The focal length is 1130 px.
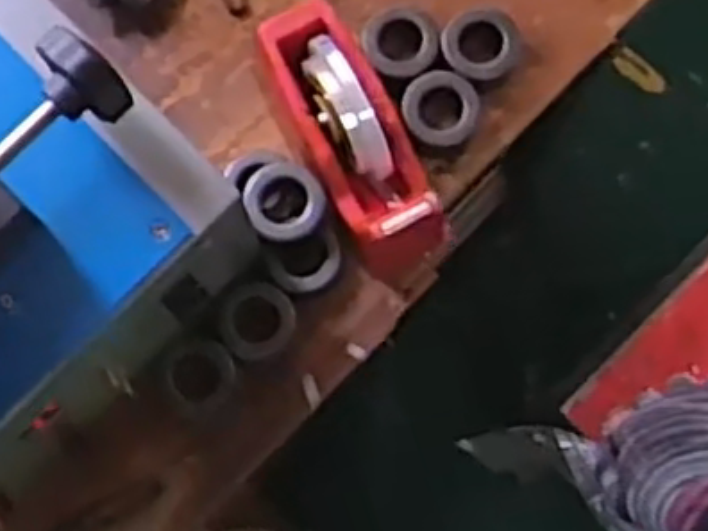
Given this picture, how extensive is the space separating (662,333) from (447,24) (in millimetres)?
294

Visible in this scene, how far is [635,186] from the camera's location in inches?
62.51

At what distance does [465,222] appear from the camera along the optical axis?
1484mm

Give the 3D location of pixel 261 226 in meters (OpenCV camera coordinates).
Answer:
(-0.070, -0.029, 0.845)

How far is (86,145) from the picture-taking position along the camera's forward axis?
0.704m

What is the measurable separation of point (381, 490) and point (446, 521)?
0.093m

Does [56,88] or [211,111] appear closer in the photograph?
[56,88]

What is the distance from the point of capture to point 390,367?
1432mm

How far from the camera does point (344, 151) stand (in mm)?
850

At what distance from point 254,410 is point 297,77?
0.268 meters

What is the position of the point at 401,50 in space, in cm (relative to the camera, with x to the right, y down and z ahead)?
(3.7, -17.2, 91.6)

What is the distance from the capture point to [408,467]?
1425mm

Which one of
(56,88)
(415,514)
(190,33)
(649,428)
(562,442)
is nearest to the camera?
(56,88)

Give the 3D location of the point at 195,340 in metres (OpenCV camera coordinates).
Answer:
(-0.122, 0.058, 0.857)

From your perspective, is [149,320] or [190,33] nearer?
[149,320]

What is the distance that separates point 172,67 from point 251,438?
0.313 meters

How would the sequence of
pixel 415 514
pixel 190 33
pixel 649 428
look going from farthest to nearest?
pixel 415 514
pixel 190 33
pixel 649 428

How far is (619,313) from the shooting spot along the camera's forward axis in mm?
1513

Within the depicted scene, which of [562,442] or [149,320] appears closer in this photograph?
[149,320]

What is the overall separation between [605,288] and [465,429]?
28.4cm

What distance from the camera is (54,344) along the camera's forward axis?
70.3cm

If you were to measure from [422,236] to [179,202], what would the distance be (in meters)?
0.247

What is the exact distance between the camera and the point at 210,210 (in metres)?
0.726
